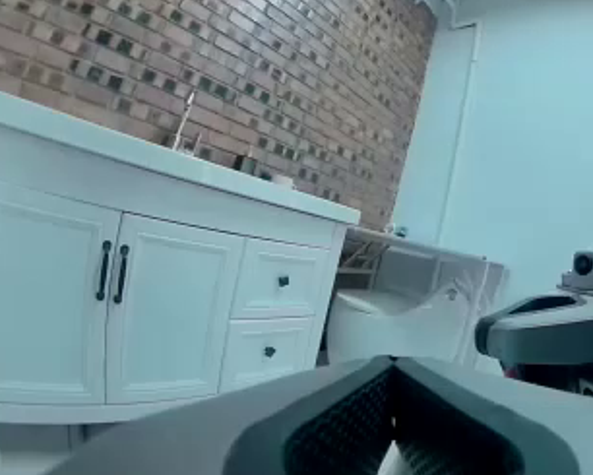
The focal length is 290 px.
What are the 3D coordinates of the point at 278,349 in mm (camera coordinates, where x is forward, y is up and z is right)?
(908, -345, -67)

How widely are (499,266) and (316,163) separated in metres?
1.058

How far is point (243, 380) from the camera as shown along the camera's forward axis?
0.851m

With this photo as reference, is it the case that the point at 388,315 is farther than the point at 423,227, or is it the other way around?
the point at 423,227

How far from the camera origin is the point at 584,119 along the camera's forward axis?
0.938 m

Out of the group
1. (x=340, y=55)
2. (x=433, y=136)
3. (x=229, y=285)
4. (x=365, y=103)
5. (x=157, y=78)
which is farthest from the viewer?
(x=433, y=136)

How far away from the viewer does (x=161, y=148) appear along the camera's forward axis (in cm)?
59.1

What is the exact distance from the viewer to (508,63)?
129.8cm

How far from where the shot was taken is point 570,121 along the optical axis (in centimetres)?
99.8

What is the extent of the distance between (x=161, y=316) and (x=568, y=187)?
1.707 m

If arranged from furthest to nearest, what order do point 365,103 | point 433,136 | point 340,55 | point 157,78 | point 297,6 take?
point 433,136 → point 365,103 → point 340,55 → point 297,6 → point 157,78

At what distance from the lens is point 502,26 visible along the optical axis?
1335 mm

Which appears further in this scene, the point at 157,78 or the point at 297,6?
the point at 297,6

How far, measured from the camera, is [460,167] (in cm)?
151.3

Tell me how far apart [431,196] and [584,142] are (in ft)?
3.112

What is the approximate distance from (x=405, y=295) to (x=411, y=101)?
4.346 ft

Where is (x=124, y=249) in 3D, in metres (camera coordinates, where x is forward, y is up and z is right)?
(0.622, -0.027, -0.364)

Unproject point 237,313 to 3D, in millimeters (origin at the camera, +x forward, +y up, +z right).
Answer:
(808, -201, -162)

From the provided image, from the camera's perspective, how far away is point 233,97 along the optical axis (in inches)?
45.40

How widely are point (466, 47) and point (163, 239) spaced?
2.149m

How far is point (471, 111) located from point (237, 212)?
158.0cm

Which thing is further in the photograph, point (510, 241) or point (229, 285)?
point (510, 241)

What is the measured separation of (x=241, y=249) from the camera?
2.568 ft
